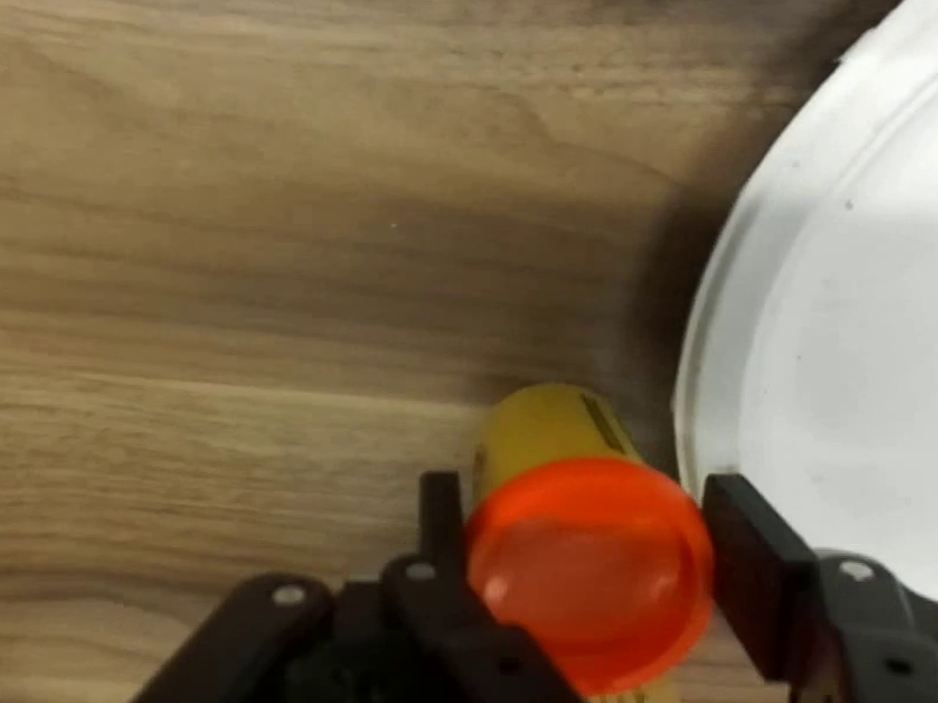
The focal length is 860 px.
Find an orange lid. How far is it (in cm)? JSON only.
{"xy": [590, 545], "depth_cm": 15.4}
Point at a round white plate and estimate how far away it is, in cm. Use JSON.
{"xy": [929, 383], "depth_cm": 21.6}
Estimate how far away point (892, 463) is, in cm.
22.6
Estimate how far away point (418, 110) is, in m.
0.189
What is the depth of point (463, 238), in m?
0.202
